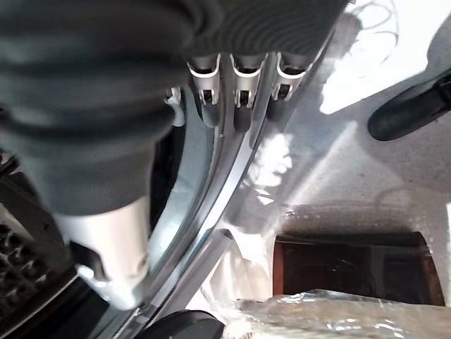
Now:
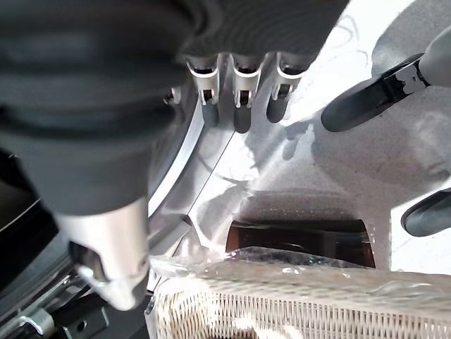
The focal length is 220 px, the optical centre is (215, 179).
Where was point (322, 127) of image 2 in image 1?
[369, 136]
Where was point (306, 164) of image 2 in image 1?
[353, 175]
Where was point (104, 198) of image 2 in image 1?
on the gripper
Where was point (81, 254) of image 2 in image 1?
on the gripper
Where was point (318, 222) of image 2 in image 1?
[370, 235]
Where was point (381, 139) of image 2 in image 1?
[438, 145]
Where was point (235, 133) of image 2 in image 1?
[272, 147]
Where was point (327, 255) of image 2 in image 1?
[383, 272]
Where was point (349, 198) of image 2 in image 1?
[404, 208]
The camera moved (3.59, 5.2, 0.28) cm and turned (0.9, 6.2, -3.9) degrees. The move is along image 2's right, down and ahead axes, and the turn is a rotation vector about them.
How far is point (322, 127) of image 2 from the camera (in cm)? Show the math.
In image 1: (369, 136)
Lens distortion: small
Without the rotation = (369, 136) rotated by (-0.9, -6.2, 3.9) degrees = (338, 151)
Disparity in y = 151 - 127 = 24 px
Pixels from centre = 151 - 179 = -28 px
Depth = (focal length * move down - pixels from centre * move ahead) / disparity = (220 * 5.2 - (-28) * 0.28) / 24 = (1144 - (-7.84)) / 24 = 1151.84 / 24 = 48.0 cm
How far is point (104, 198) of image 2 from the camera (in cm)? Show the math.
In image 1: it moves with the camera, so can't triangulate
Depth by eye ~ 6.4 cm
